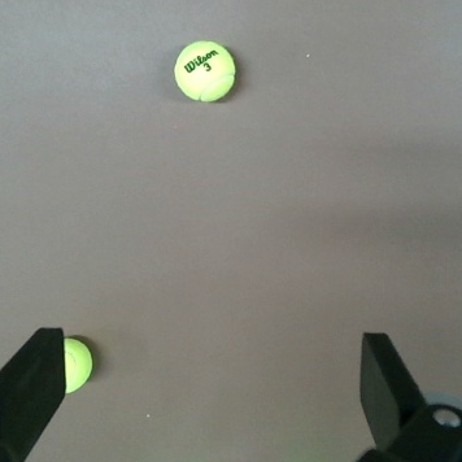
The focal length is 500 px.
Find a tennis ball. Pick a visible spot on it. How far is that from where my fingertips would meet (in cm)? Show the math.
Where the fingertips would meet: at (213, 360), depth ≈ 16.4 cm
Tennis ball: at (205, 68), depth ≈ 55.2 cm
Ahead = object depth − fingertip depth = 55.2 − 16.4 = 38.8 cm
Right of the fingertips ≈ -3.3 cm
Down from the fingertips ≈ -17.4 cm
Straight-line distance = √(ahead² + right² + down²) = √(38.8² + (-3.3)² + (-17.4)²) = 42.7 cm
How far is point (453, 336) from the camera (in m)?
0.651
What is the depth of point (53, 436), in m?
0.700
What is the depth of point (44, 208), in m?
0.643
